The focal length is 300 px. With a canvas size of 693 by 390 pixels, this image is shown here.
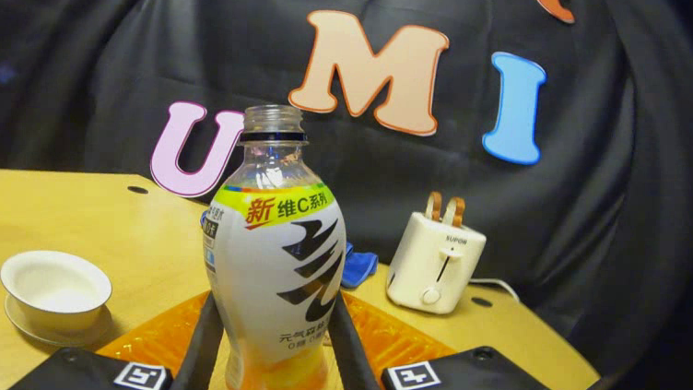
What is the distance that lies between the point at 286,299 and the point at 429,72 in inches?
28.50

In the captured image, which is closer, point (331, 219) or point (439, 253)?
point (331, 219)

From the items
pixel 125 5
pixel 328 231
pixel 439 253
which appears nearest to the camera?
pixel 328 231

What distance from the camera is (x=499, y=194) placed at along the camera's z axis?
2.167ft

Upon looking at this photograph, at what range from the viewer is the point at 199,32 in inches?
29.05

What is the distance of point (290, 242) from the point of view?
105 millimetres

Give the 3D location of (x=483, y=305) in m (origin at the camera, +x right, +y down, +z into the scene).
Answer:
(0.314, 0.276, 0.564)

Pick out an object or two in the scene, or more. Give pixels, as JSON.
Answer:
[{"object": "water bottle", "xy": [276, 260]}]

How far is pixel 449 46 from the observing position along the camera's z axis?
2.162 ft

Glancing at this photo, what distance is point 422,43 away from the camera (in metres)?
0.667

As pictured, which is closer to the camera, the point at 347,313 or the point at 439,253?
the point at 347,313

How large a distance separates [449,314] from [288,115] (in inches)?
20.68

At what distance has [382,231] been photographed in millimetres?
718

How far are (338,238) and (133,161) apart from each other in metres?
0.967

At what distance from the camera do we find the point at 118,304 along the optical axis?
239 millimetres

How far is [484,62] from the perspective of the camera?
0.647m

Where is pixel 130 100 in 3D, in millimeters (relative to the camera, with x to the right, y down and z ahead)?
(-719, -356, 754)

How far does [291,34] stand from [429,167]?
548 mm
